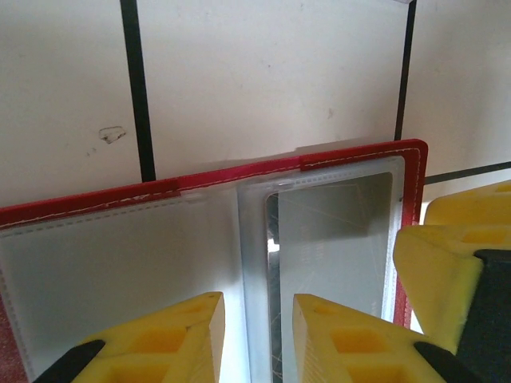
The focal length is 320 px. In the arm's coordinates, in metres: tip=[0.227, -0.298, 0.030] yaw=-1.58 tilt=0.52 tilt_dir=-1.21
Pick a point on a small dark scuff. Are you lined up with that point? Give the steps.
Small dark scuff: at (112, 133)
Going straight down, the gripper lands at: (237, 283)
Offset right in the picture ≈ -0.032 m
Offset up in the picture ≈ 0.052 m
Picture right, in the arm's axes = (cos(yaw), sin(yaw)) = (cos(-1.58), sin(-1.58)) = (-0.009, -1.000)
Picture up, in the arm's axes = (-sin(yaw), cos(yaw)) = (1.000, -0.009)
Move = offset right × picture right + offset up × picture up = -0.032 × (-0.009, -1.000) + 0.052 × (1.000, -0.009) = (0.052, 0.032) m
New position = tip + move = (0.227, -0.298) + (0.052, 0.032) = (0.279, -0.266) m
Distance to move = √(0.052² + 0.032²) = 0.061 m
Lined up (within 0.02 m)? 0.061 ≥ 0.02, so no
